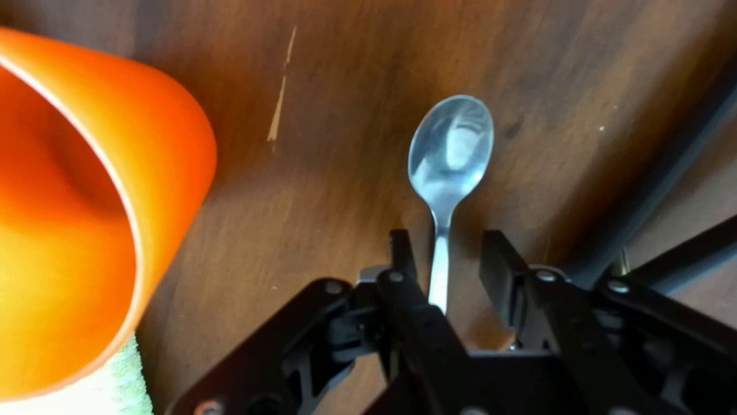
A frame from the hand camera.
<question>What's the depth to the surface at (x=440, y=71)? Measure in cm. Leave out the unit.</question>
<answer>15.0</answer>
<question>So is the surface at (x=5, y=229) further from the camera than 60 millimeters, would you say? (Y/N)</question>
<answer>Y</answer>
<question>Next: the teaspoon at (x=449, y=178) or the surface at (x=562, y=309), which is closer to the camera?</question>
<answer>surface at (x=562, y=309)</answer>
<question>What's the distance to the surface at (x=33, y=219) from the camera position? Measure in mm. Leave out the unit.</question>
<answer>133</answer>
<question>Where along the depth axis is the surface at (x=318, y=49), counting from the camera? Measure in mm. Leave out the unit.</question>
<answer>145</answer>
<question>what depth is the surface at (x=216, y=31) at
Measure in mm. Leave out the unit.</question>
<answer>142</answer>
